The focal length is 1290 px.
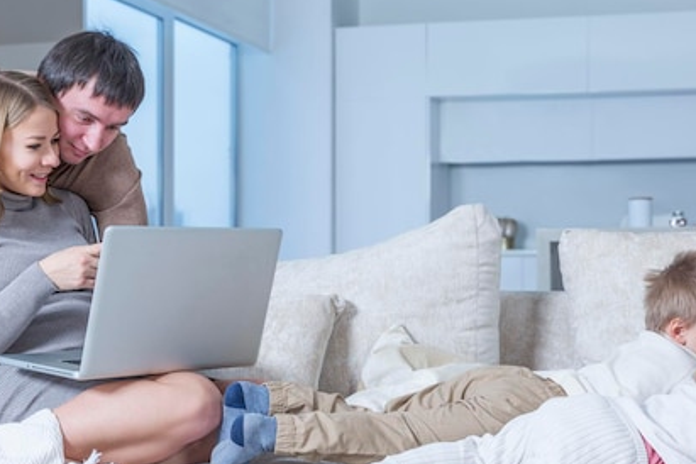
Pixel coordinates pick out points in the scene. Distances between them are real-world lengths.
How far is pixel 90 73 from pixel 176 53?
3.82m

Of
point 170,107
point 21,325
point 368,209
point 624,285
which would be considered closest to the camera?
point 21,325

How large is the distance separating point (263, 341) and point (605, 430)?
0.91 metres

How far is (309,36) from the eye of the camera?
703 cm

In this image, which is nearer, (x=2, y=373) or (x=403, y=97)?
(x=2, y=373)

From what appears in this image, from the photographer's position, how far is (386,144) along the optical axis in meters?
6.96

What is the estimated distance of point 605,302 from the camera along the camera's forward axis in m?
2.75

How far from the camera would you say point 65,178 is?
261cm

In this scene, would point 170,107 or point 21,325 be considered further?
point 170,107

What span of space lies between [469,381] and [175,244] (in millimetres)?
665

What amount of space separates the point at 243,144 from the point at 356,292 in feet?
14.2

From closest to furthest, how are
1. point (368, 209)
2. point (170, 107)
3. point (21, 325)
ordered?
1. point (21, 325)
2. point (170, 107)
3. point (368, 209)

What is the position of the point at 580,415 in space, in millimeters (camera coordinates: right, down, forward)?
(374, 297, 2085)

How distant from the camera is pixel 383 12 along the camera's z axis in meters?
7.53

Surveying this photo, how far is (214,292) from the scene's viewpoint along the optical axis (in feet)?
7.12

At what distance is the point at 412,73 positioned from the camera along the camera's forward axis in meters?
6.89

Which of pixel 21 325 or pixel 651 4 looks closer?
pixel 21 325

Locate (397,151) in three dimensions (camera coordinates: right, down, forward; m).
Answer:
(0.26, -0.43, 6.94)

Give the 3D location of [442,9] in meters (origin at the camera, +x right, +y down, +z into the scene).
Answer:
(0.54, -1.27, 7.38)

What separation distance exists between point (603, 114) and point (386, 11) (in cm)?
148

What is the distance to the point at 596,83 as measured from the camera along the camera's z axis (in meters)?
6.59

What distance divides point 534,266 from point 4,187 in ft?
14.9

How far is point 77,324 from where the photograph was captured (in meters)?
2.36
